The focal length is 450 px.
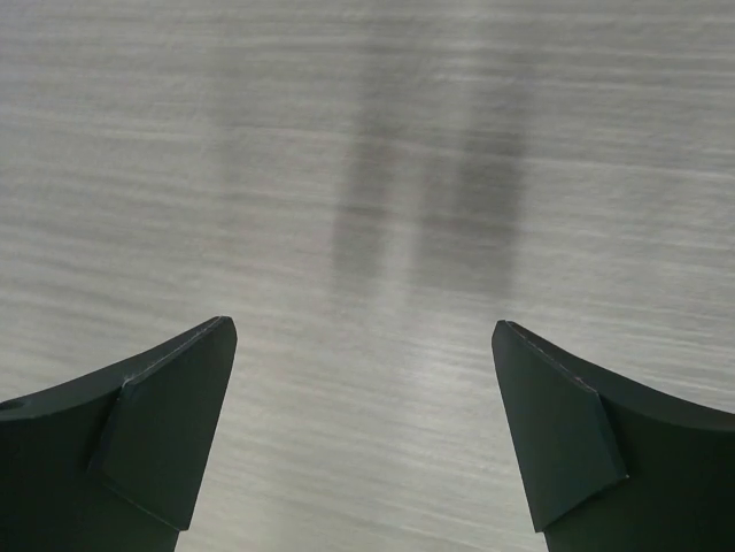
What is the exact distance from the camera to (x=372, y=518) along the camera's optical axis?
0.269 metres

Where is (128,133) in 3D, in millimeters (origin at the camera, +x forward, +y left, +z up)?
(251, 136, 80)

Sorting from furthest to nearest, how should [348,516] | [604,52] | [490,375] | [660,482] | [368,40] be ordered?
[348,516]
[490,375]
[368,40]
[604,52]
[660,482]

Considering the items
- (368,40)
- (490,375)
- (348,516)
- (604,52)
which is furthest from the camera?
(348,516)

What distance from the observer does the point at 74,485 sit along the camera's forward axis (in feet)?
0.230

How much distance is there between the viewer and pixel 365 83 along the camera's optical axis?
0.214 m

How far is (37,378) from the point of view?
0.312 metres

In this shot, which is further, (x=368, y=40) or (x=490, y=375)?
(x=490, y=375)

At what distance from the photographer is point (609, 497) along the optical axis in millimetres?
78

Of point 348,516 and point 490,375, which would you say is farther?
point 348,516

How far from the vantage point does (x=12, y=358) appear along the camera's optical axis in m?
0.313

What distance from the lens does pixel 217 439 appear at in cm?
28.4

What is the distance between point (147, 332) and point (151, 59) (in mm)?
158

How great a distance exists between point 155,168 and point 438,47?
0.165 meters

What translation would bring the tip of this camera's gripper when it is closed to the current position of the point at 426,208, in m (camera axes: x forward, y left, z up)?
(0.071, -0.031, 0.051)

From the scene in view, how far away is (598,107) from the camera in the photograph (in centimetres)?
19.2

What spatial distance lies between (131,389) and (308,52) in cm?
18.6

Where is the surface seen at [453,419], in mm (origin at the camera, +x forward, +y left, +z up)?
(242, -45, -77)

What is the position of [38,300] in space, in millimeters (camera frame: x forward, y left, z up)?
(295, 220, -17)

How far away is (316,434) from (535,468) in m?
0.175

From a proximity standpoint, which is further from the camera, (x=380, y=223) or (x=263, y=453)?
(x=263, y=453)

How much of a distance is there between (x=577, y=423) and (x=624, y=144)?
0.497 ft

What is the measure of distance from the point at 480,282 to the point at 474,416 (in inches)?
2.90

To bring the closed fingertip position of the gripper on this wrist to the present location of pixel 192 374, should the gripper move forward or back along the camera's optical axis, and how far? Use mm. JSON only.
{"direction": "back", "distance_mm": 34}

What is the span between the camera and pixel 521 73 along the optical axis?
19.7 centimetres

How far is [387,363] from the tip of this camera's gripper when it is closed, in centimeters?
10.0

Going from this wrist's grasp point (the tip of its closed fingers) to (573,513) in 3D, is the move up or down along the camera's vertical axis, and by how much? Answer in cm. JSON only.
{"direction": "down", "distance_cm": 3.1}
